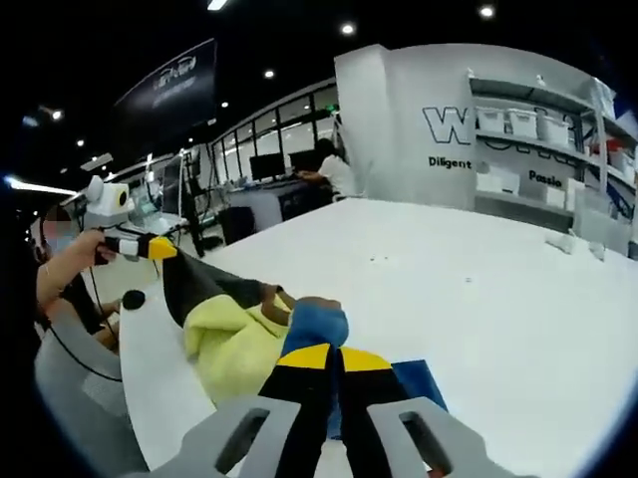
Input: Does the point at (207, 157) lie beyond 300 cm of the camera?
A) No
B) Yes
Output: B)
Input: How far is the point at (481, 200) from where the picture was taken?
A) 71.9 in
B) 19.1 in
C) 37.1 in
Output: A)
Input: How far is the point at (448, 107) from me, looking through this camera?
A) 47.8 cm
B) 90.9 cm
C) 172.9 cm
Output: C)
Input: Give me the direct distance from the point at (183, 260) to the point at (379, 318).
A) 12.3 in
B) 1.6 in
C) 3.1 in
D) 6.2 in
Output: A)
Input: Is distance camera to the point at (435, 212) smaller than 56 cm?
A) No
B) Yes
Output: A)
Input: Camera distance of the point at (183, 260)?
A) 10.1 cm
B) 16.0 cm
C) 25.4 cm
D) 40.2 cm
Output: C)
